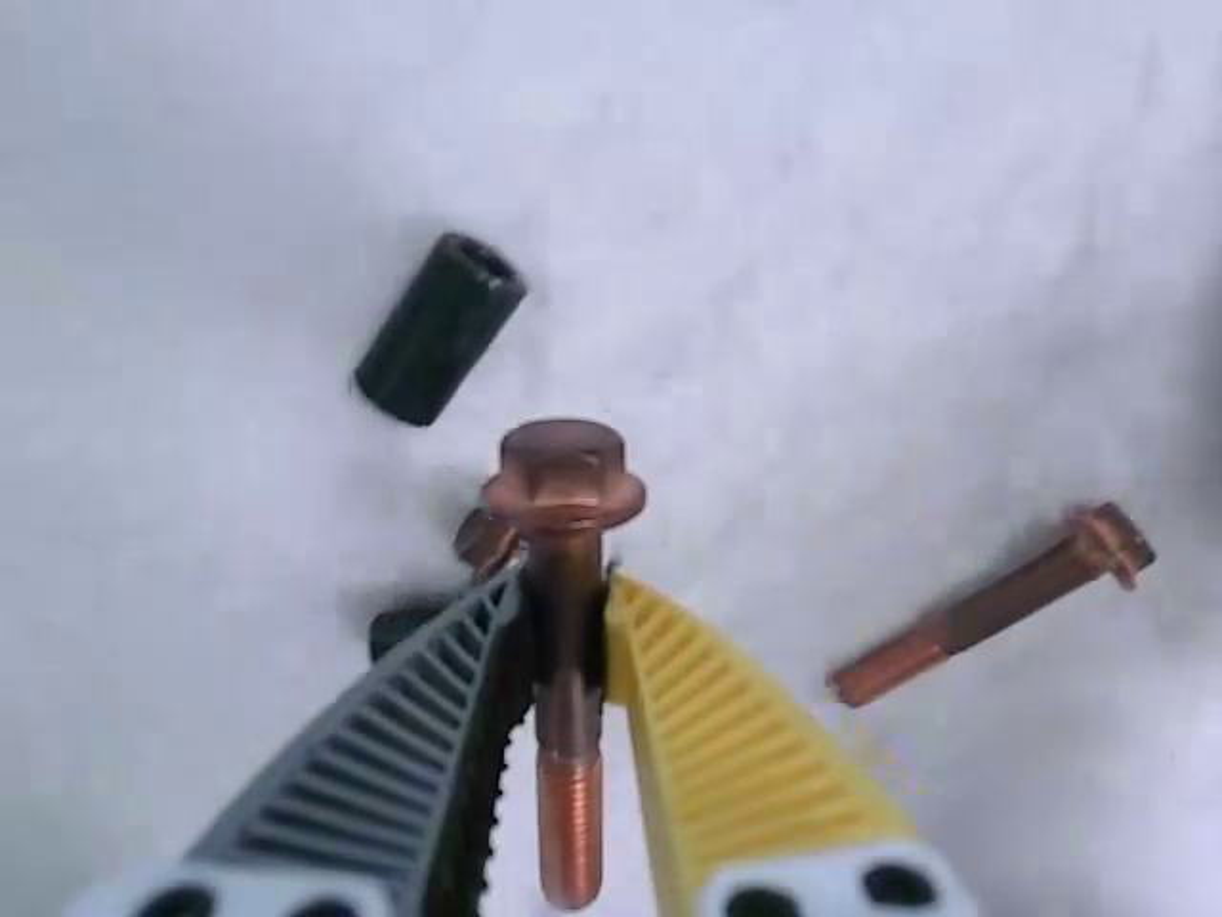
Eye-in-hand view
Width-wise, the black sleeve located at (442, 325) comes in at 0.02 metres.
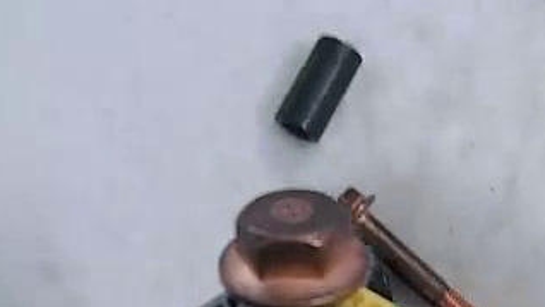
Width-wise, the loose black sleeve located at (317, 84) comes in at 0.02 metres.
